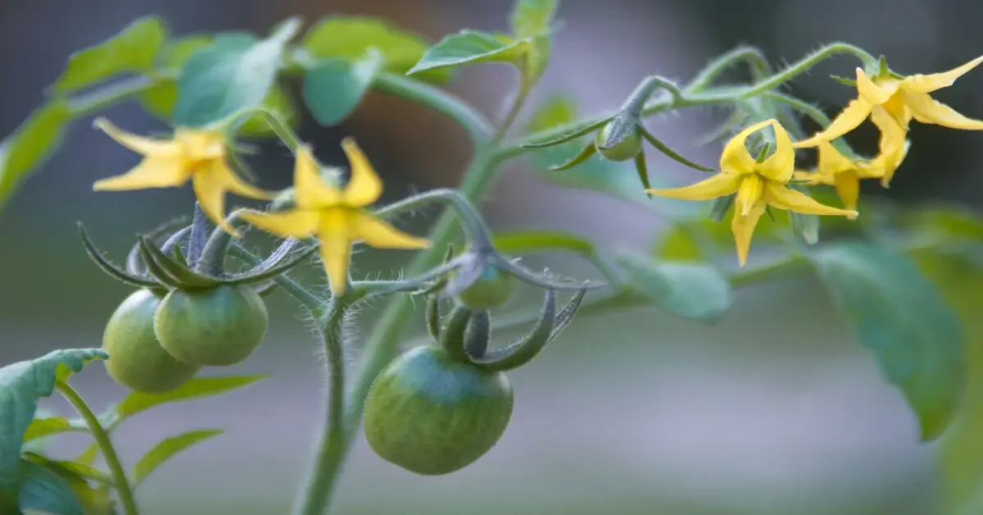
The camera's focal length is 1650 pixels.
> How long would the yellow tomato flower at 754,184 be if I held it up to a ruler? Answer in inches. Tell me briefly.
The longest visible dimension of the yellow tomato flower at 754,184 is 0.9 in.
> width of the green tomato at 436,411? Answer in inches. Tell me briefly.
The estimated width of the green tomato at 436,411 is 0.6 in.
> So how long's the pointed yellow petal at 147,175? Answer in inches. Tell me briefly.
The overall length of the pointed yellow petal at 147,175 works out to 0.4 in.
